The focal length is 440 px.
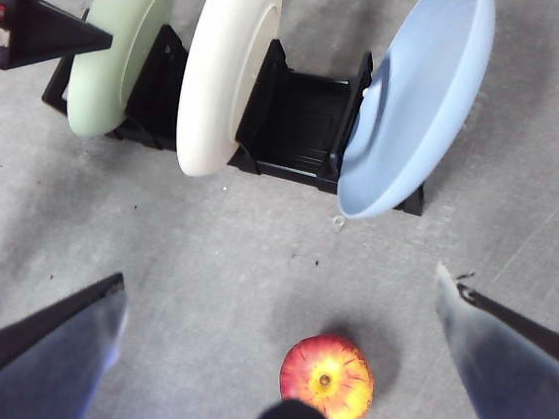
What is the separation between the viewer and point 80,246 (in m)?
0.502

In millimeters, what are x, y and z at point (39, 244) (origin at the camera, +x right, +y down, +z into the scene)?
(-276, 40, 520)

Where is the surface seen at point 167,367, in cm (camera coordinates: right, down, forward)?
(-10.6, 15.0, 43.0)

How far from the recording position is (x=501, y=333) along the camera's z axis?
3.98 inches

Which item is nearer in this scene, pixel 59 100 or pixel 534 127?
pixel 534 127

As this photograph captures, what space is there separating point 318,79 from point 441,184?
0.531ft

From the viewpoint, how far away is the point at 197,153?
1.093ft

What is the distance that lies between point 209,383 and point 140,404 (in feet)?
0.234

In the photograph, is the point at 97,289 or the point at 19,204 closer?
the point at 97,289

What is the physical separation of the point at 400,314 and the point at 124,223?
30.5cm

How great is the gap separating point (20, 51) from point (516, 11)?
43.6cm

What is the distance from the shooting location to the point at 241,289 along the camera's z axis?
432 mm

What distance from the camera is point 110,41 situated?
1.225 feet

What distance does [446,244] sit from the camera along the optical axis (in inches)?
15.27

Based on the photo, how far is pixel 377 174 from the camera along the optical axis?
372 mm

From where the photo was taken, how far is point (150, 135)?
0.482 metres

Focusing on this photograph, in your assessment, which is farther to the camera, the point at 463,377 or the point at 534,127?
the point at 534,127

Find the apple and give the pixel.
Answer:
(326,380)
